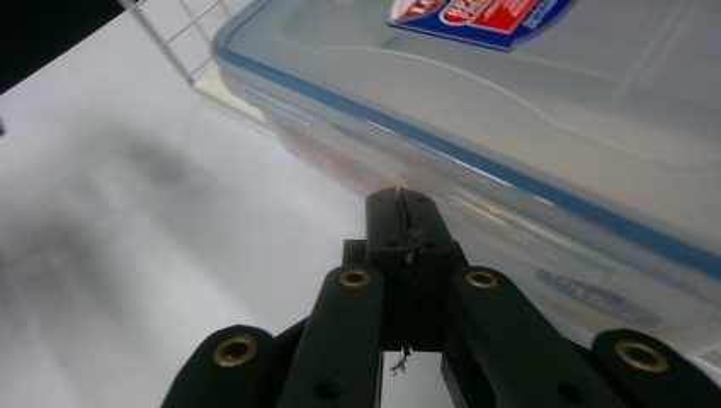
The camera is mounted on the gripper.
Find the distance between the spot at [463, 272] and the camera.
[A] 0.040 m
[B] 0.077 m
[B] 0.077 m
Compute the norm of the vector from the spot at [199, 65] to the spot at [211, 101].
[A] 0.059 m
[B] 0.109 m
[A] 0.059 m
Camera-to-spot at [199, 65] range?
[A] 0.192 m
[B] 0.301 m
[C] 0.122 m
[B] 0.301 m
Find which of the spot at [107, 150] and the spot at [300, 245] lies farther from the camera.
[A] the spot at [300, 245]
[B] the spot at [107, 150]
[B] the spot at [107, 150]
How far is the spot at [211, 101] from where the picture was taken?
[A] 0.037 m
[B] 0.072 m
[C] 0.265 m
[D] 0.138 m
[C] 0.265 m
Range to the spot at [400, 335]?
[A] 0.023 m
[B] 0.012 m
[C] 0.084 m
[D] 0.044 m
[C] 0.084 m
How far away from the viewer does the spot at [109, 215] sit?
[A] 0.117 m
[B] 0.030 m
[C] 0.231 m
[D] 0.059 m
[C] 0.231 m
